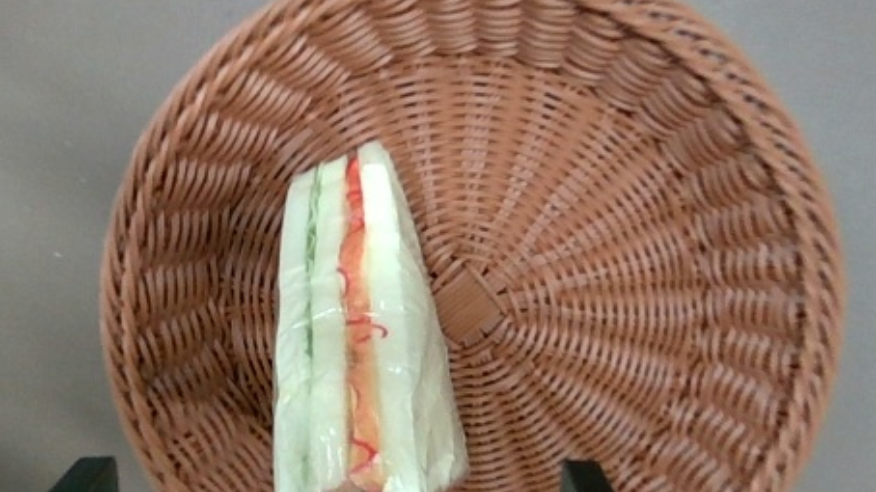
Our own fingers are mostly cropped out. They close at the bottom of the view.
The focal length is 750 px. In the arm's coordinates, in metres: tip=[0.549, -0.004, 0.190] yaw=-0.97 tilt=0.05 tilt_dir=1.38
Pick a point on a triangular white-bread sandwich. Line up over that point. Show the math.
Triangular white-bread sandwich: pixel (359, 344)
Going straight down, the gripper lands at: (373, 351)
Error right in the image ≈ -0.005 m
Error up in the image ≈ 0.002 m
Image right, in the arm's axes = (cos(yaw), sin(yaw)) = (cos(-0.97), sin(-0.97)) = (0.565, -0.825)
Image up, in the arm's axes = (-sin(yaw), cos(yaw)) = (0.825, 0.565)
Move = error right * image right + error up * image up = -0.005 * (0.565, -0.825) + 0.002 * (0.825, 0.565) = (-0.001, 0.005) m
Goal = tip + move = (0.549, -0.004) + (-0.001, 0.005) = (0.548, 0.001) m
Distance to move = sqrt((-0.001)^2 + 0.005^2) = 0.005 m
Lined up already (within 0.02 m)? 0.005 < 0.02, so yes
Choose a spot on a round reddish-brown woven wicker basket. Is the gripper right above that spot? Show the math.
Round reddish-brown woven wicker basket: pixel (628, 203)
Going straight down, the gripper lands at: (373, 351)
Error right in the image ≈ 0.106 m
Error up in the image ≈ 0.042 m
Image right, in the arm's axes = (cos(yaw), sin(yaw)) = (cos(-0.97), sin(-0.97)) = (0.565, -0.825)
Image up, in the arm's axes = (-sin(yaw), cos(yaw)) = (0.825, 0.565)
Move = error right * image right + error up * image up = 0.106 * (0.565, -0.825) + 0.042 * (0.825, 0.565) = (0.095, -0.064) m
Goal = tip + move = (0.549, -0.004) + (0.095, -0.064) = (0.644, -0.068) m
Distance to move = sqrt(0.095^2 + (-0.064)^2) = 0.115 m
Lined up (within 0.02 m)? 0.115 >= 0.02, so no
